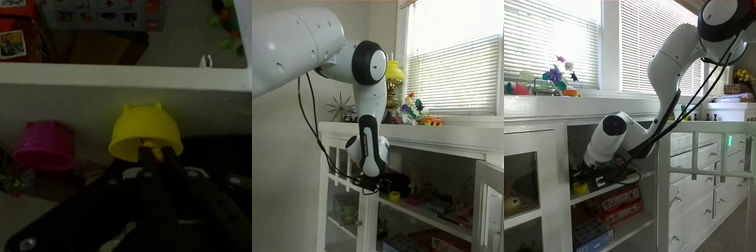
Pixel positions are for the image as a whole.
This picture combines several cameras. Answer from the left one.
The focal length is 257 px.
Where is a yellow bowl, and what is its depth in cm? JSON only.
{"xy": [144, 122], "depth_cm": 19.1}
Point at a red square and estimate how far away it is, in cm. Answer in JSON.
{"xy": [152, 25], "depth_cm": 41.1}
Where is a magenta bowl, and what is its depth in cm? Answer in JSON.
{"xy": [44, 144], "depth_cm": 22.4}
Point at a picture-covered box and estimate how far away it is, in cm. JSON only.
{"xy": [102, 15], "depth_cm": 40.0}
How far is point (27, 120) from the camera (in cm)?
24.8
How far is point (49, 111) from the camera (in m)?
0.230
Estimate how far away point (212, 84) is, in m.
0.194
